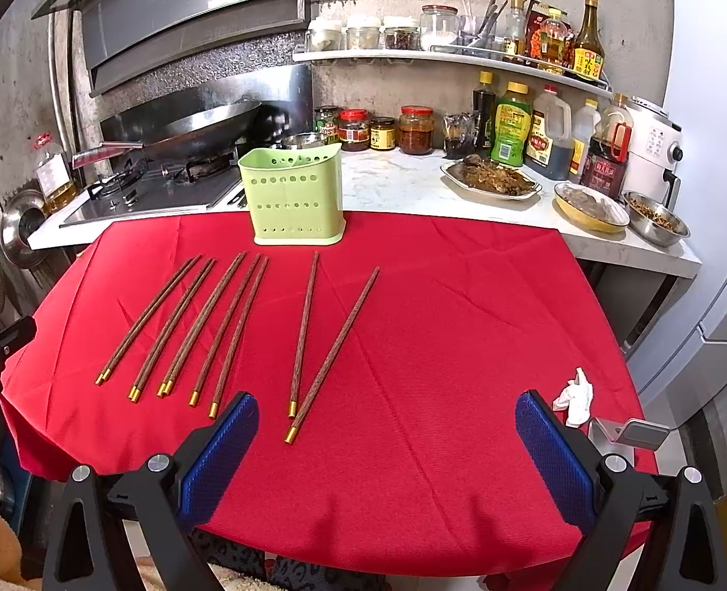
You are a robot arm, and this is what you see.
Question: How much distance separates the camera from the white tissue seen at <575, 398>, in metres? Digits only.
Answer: 0.242

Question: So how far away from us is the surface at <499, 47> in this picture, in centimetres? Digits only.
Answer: 54.7

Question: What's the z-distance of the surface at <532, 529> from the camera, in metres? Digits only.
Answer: 0.182

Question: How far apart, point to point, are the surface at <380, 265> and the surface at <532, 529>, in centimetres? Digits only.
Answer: 36.1

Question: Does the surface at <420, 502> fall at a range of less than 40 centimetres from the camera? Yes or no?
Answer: Yes.

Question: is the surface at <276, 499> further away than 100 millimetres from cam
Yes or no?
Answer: Yes.

